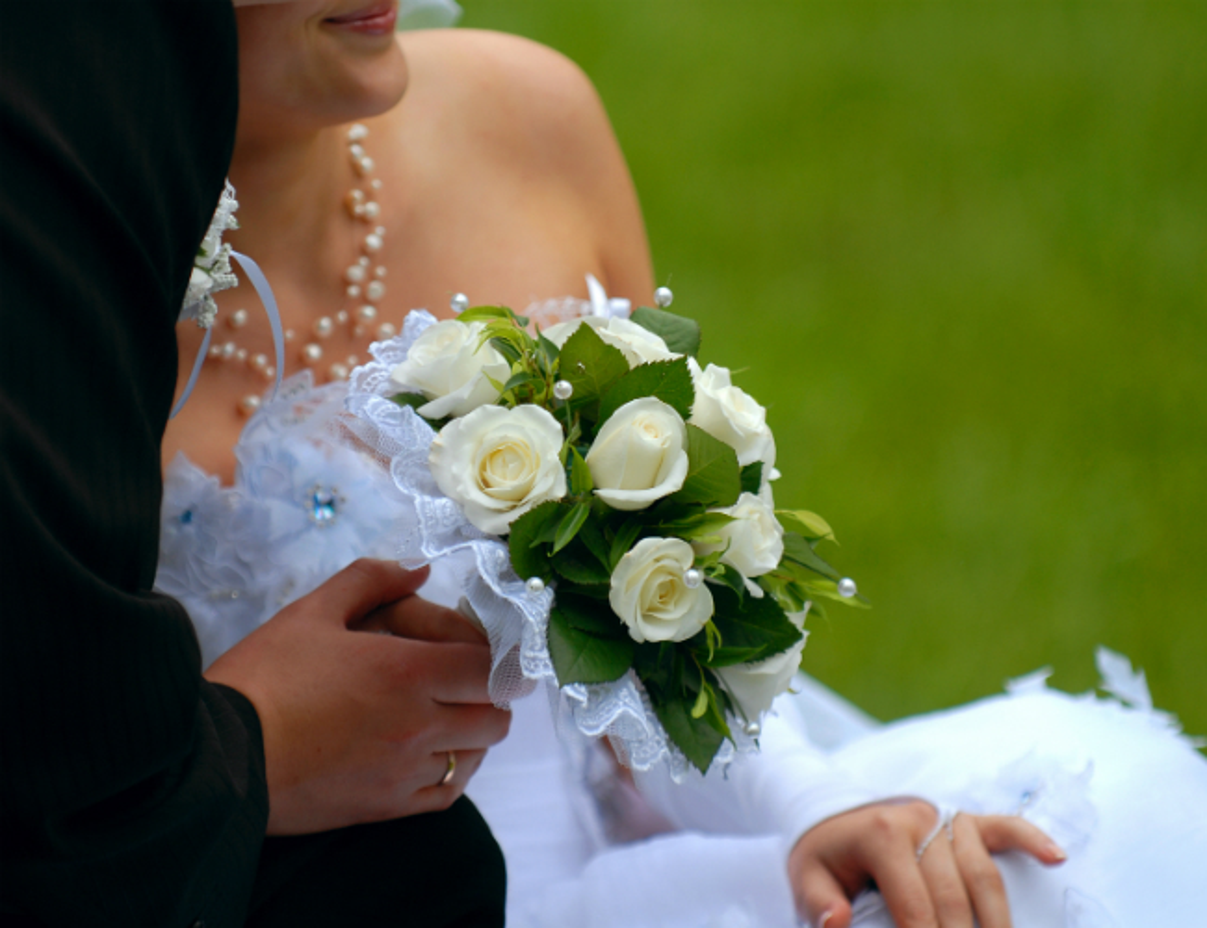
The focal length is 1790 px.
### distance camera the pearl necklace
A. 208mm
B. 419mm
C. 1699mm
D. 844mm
D. 844mm

